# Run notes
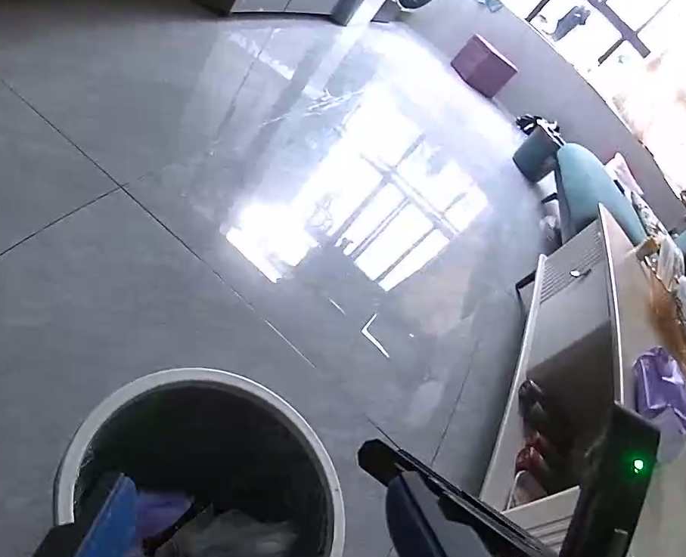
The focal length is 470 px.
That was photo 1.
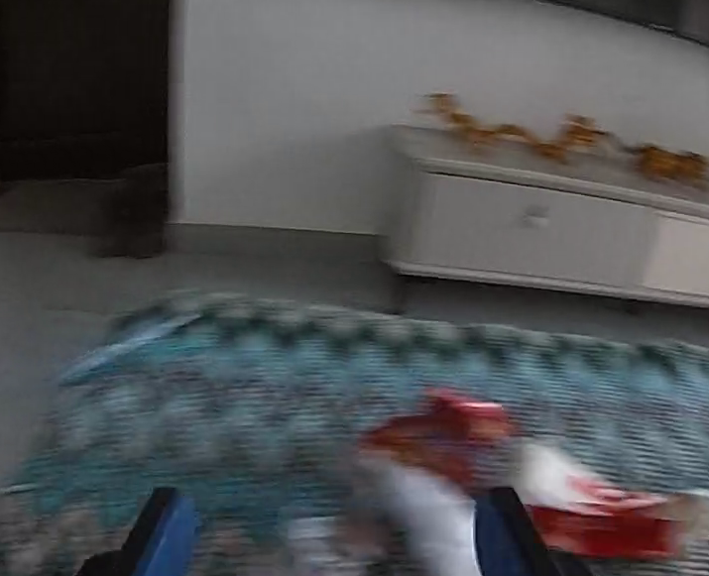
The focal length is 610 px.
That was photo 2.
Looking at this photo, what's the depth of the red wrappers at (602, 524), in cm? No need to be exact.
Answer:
Its depth is about 31 cm.
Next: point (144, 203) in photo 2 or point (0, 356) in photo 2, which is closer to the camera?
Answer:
Point (0, 356) in photo 2, I think.
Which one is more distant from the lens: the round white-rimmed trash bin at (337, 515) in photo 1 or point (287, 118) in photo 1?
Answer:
Point (287, 118) in photo 1 lies farther out.
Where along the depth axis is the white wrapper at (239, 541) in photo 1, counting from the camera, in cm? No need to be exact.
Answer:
Around 41 cm.
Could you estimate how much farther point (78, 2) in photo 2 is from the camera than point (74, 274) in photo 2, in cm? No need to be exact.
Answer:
About 36 cm further away.
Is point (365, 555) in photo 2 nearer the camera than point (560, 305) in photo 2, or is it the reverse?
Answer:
Point (365, 555) in photo 2, I think.
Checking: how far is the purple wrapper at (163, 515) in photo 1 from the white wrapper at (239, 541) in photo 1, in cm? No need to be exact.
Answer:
Approximately 9 cm.
